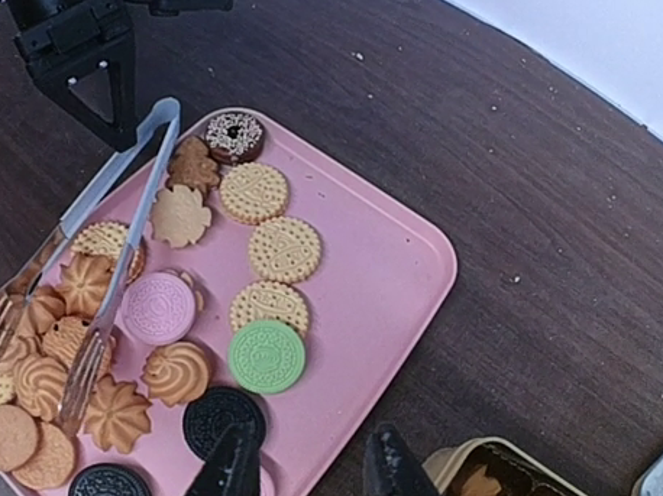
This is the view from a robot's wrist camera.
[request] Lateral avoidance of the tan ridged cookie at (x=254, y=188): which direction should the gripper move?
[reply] Right
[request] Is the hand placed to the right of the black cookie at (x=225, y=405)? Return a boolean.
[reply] True
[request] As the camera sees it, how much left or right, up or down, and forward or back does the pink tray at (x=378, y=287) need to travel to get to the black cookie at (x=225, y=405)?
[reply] 93 mm left, 54 mm down, 67 mm back
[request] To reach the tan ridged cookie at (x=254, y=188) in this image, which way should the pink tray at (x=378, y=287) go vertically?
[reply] Up
